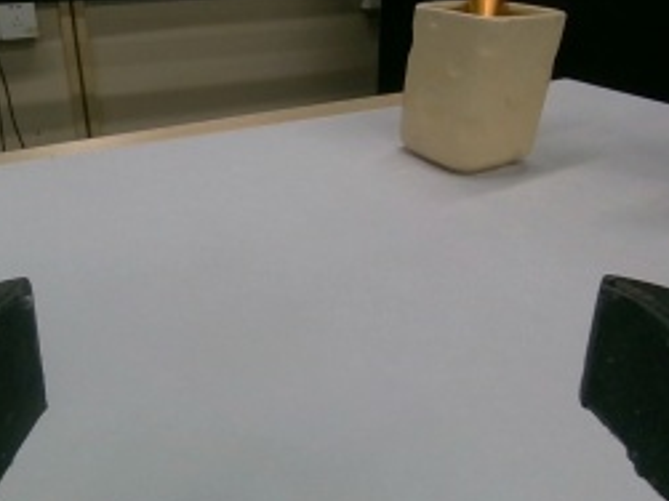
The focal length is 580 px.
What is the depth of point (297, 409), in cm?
22.2
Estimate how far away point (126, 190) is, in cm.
39.8
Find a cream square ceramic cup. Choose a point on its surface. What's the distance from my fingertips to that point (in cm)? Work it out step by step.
Where the fingertips would meet: at (303, 300), depth ~ 11.4 cm
Cream square ceramic cup: at (483, 57), depth ~ 37.7 cm
Ahead = object depth - fingertip depth = 37.7 - 11.4 = 26.3 cm
Right of the fingertips ~ 14.1 cm
Down from the fingertips ~ -14.1 cm
Total distance = sqrt(ahead**2 + right**2 + down**2) = sqrt(26.3**2 + 14.1**2 + (-14.1)**2) = 33.0 cm
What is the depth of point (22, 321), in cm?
8.6
